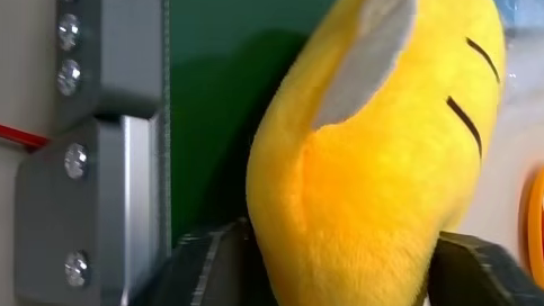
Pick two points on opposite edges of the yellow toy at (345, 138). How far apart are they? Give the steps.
True size ≈ 4.8 cm
Opposite edges: (270, 105), (471, 193)
Size in pixels = √((471 − 270)² + (193 − 105)²) = 219 px
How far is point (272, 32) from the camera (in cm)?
11.8
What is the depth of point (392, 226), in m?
0.084
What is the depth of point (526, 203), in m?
0.435
